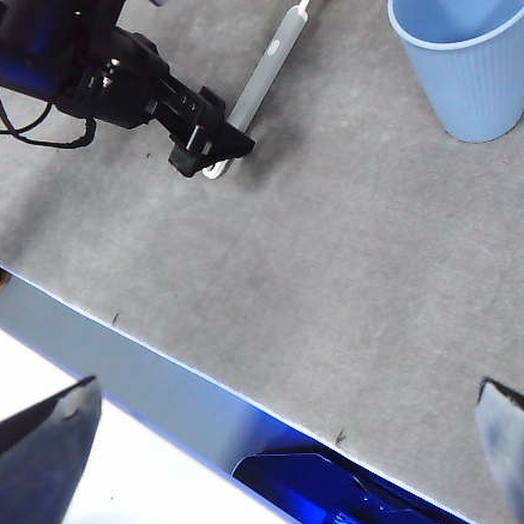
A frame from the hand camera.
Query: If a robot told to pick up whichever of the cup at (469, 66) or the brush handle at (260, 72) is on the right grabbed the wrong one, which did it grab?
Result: The brush handle.
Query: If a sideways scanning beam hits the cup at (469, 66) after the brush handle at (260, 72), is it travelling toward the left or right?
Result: Right.
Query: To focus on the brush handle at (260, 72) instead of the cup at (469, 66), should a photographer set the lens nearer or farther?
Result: Farther.
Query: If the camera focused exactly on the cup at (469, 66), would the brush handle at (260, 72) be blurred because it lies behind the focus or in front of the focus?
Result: Behind the focus.
